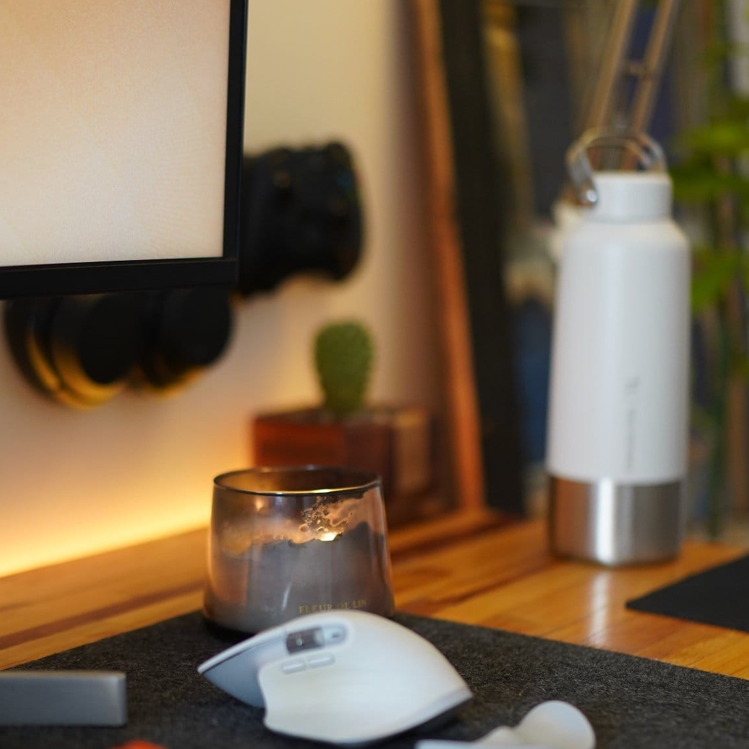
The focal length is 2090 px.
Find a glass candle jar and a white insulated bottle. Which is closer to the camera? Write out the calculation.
Glass candle jar: at (295, 545), depth ≈ 95.8 cm
White insulated bottle: at (621, 374), depth ≈ 113.4 cm
Comparison: 95.8 < 113.4
Closer: glass candle jar
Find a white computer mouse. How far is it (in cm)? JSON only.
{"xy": [340, 678], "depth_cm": 88.2}
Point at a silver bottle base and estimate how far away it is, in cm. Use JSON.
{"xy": [614, 520], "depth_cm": 114.4}
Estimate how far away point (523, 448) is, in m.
1.366
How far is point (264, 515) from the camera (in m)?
0.962
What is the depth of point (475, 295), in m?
1.371
